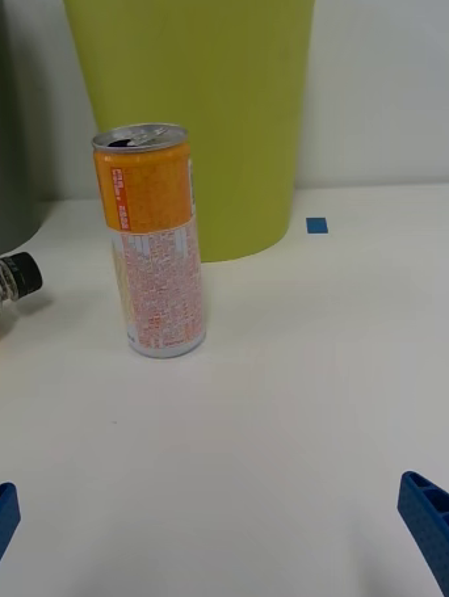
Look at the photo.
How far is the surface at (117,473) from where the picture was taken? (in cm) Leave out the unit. 24.9
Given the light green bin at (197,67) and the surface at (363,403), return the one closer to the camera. surface at (363,403)
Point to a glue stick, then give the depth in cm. Glue stick not visible
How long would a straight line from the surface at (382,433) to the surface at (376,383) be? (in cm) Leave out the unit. 4.1
